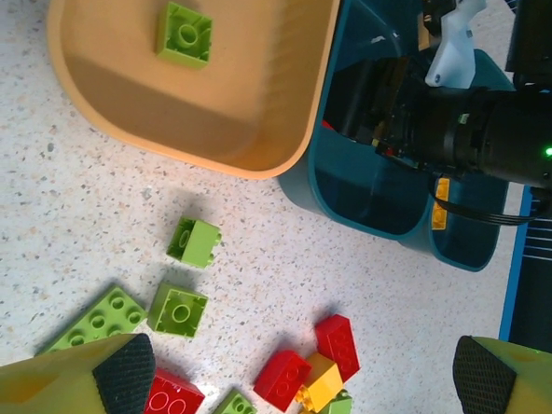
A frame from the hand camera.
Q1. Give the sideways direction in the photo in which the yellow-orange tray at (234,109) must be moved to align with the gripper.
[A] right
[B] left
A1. [A] right

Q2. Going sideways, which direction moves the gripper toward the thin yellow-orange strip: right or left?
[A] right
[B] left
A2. [A] right

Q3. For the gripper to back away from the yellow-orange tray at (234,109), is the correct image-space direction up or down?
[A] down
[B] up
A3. [A] down

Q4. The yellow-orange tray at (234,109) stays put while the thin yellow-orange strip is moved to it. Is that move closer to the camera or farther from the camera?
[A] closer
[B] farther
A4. [A] closer

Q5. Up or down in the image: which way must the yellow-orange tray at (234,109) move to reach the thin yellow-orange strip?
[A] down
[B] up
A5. [A] down

